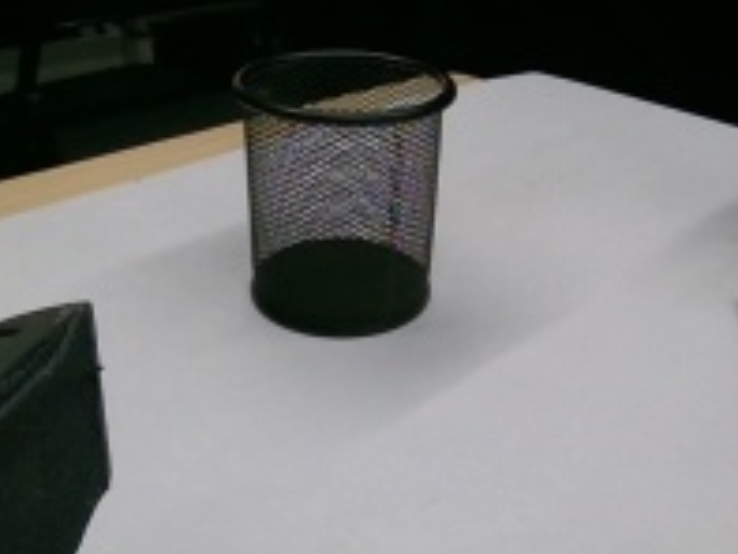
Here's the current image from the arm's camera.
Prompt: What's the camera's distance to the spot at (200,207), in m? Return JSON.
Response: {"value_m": 0.467}

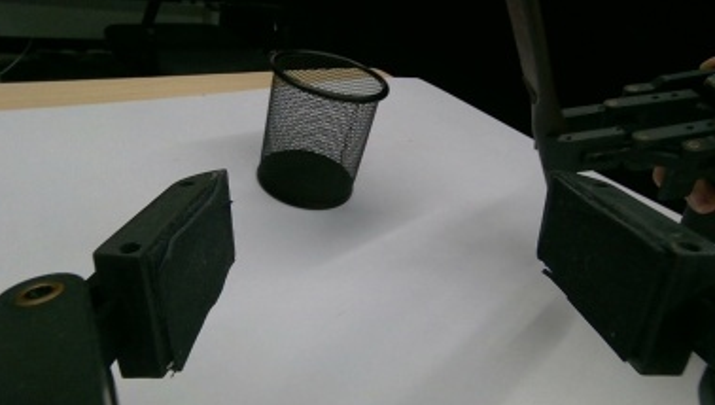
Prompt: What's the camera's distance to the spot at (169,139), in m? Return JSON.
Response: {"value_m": 0.357}

